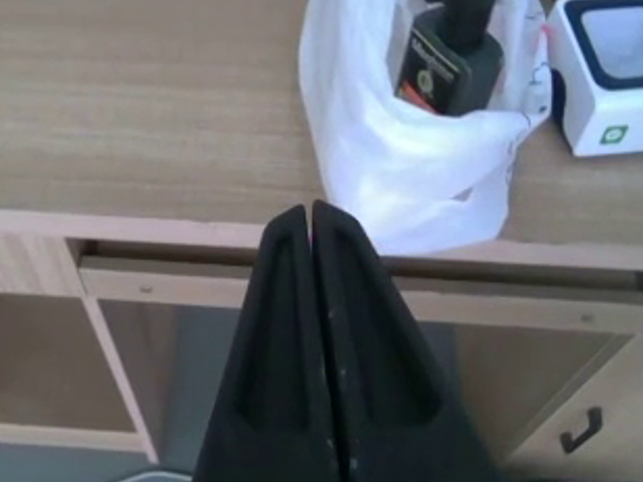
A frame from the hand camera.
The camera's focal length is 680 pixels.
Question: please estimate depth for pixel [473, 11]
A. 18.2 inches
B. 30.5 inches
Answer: A

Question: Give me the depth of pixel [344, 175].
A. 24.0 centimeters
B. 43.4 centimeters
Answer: B

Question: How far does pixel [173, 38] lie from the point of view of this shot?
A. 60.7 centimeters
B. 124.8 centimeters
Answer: A

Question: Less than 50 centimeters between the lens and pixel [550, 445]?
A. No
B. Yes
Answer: A

